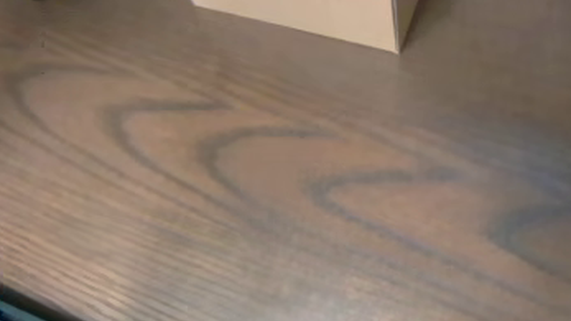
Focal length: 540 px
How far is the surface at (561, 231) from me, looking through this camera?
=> 14.0 in
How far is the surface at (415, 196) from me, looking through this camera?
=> 15.4 in
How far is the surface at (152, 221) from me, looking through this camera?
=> 17.1 in
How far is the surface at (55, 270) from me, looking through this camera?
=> 17.4 in
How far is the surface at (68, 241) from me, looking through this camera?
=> 17.6 in
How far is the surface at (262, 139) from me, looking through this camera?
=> 17.2 in
